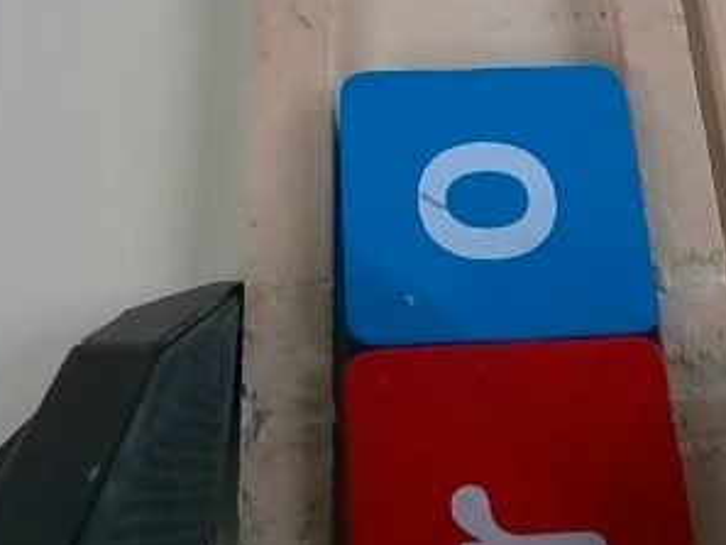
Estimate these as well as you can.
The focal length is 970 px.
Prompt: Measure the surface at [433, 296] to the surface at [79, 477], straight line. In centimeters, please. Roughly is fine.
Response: approx. 4 cm

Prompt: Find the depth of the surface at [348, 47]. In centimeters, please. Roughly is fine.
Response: approx. 11 cm

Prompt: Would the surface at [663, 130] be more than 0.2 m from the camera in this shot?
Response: no

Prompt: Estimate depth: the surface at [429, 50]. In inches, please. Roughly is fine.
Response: approx. 5 in

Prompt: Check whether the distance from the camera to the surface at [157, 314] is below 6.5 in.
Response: yes

